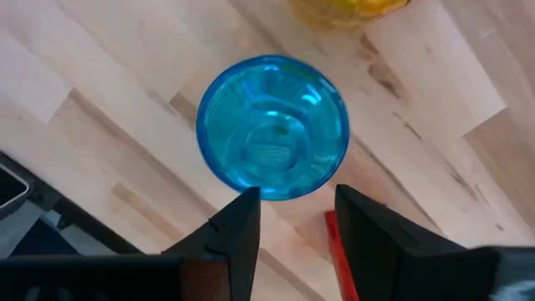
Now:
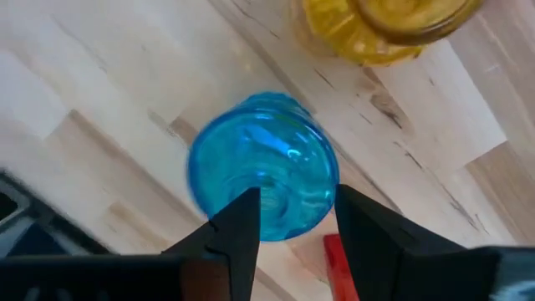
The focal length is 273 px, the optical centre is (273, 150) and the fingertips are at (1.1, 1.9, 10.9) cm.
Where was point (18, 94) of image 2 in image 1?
[18, 76]
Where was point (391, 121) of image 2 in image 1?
[389, 91]
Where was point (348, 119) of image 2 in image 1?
[346, 90]
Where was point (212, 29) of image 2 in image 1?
[209, 4]
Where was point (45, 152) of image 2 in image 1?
[46, 134]
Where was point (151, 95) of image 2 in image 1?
[150, 72]
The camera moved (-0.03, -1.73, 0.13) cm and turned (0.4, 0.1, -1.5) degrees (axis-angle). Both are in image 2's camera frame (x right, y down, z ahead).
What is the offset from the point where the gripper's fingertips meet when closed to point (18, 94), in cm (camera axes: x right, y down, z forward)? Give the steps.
Match in image 1: (18, 76)
Lens distortion: small
Without the rotation = (18, 76) rotated by (-0.4, -0.1, 1.5) degrees = (20, 71)
Disparity in y = 71 - 94 = -23 px
Pixels from centre = 71 - 150 = -79 px
Depth = (focal length * move down - pixels from centre * move ahead) / disparity = (273 * (-1.73) - (-79) * 0.13) / (-23) = (-472.29 - (-10.27)) / (-23) = -462.02 / (-23) = 20.1 cm
Right of the camera: about -19.1 cm
Down from the camera: about -4.1 cm
Offset = (right, down, depth) - fingertips = (-19.1, -4.1, 20.1) - (1.1, 1.9, 10.9) = (-20.2, -6.0, 9.2) cm
Between the fingers? no
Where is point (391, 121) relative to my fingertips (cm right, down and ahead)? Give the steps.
Match in image 1: (389, 91)
Lens distortion: small
Without the rotation = (389, 91) rotated by (-0.4, -0.1, 1.5) degrees = (390, 96)
Disparity in y = 96 - 121 = -25 px
Pixels from centre = 96 - 150 = -54 px
Depth = (focal length * move down - pixels from centre * move ahead) / disparity = (273 * (-1.73) - (-54) * 0.13) / (-25) = (-472.29 - (-7.02)) / (-25) = -465.27 / (-25) = 18.6 cm
Right of the camera = (x - centre x) * depth / focal length = (391 - 273) * 18.6 / 273 = 8.0 cm
Down from the camera = (y - centre y) * depth / focal length = (121 - 150) * 18.6 / 273 = -2.0 cm
Offset = (right, down, depth) - fingertips = (8.0, -2.0, 18.6) - (1.1, 1.9, 10.9) = (6.9, -3.9, 7.7) cm
Between the fingers? no
